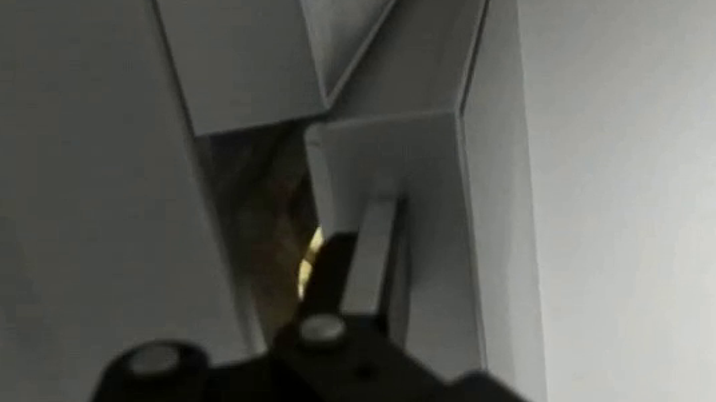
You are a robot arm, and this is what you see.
Question: How far does the spot at pixel column 329, row 172 lie from the point of view of this shot, in m? Number only.
Answer: 0.158

Question: hey which is further back, the spot at pixel column 136, row 365 or the spot at pixel column 78, row 390
Answer: spot at pixel column 78, row 390

Question: How far is the spot at pixel column 18, row 190 from me, looking through this camera, in m? Number only.
Answer: 0.166

Question: Can you estimate how far the spot at pixel column 18, row 190 is from the spot at pixel column 223, row 219, in m? Number only.
Answer: 0.035

Question: What distance separates the spot at pixel column 397, row 102 from the spot at pixel column 329, row 172, in m? Number only.
Answer: 0.017

Question: depth of the spot at pixel column 484, row 355
In m, please. Number only.
Answer: 0.170

Question: Can you tell if the spot at pixel column 397, row 102 is more than 0.2 m away from the camera?
Answer: No.

